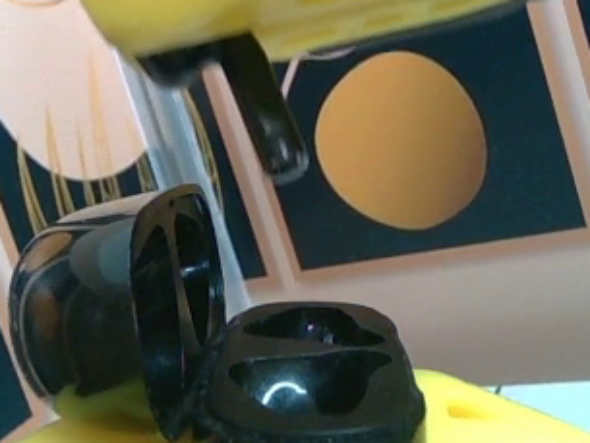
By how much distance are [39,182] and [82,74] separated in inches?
5.25

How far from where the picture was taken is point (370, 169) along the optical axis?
78.1cm

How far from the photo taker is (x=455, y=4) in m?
0.117

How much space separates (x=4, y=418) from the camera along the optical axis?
0.650 m

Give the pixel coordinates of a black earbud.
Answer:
[271, 115]

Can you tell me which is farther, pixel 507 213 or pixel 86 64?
pixel 86 64

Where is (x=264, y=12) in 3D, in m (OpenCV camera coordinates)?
(-0.004, -0.024, 0.087)

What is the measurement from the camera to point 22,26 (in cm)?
71.8

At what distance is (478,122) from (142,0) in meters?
0.662

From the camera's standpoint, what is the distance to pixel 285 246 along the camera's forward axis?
33.80 inches

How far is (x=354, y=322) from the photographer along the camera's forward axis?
8.5 cm

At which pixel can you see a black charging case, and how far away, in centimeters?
(304,391), 7.5 centimeters

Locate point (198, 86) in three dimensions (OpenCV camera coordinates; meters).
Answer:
(-0.107, -0.151, 0.838)

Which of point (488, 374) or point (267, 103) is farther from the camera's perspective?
point (488, 374)

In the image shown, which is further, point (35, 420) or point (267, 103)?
point (35, 420)

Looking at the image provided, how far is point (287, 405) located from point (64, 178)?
0.706 m

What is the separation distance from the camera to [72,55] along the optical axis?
30.36 inches

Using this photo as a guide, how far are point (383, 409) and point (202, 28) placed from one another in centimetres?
4.6

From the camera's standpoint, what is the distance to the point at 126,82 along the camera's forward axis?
0.834 m
